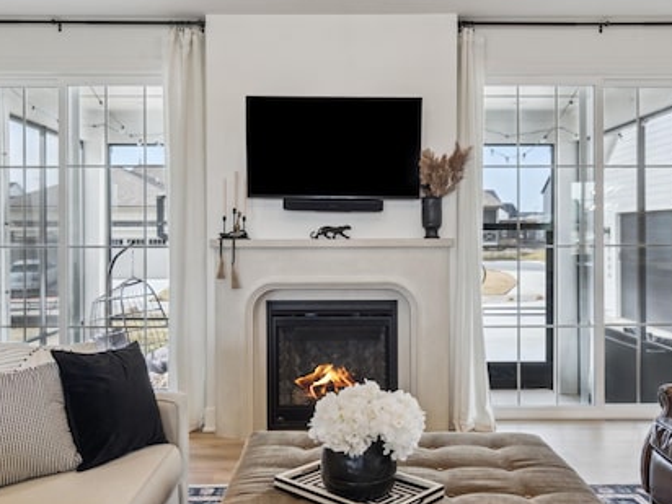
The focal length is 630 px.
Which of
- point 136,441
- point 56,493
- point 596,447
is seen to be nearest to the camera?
point 56,493

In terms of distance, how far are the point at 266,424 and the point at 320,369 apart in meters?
0.53

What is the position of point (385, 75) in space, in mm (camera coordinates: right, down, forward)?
(339, -1197, 4249)

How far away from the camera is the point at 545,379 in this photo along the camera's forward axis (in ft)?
15.1

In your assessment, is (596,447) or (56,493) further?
(596,447)

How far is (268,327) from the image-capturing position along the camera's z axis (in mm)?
4219

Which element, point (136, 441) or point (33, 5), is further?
point (33, 5)

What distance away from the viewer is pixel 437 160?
4153 millimetres

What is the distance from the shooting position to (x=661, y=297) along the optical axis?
4570 millimetres

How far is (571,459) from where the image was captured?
3.68 m

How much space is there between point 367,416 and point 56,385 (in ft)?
3.79

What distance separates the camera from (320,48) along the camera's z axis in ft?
13.9

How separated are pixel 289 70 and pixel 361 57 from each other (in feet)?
1.62

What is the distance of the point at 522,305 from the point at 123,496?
129 inches

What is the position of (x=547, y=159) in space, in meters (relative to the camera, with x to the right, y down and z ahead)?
(1.54, -0.68, 4.54)

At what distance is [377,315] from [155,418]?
6.55 ft

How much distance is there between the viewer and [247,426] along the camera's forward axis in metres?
4.13

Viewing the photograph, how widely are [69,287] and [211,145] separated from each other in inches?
59.2

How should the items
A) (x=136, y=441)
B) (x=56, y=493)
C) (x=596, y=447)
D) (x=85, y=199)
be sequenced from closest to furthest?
(x=56, y=493) → (x=136, y=441) → (x=596, y=447) → (x=85, y=199)

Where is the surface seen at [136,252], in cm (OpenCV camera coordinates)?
(-145, 0, 459)

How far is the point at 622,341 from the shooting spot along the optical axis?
4.62 metres

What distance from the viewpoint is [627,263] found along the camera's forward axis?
4.58 m
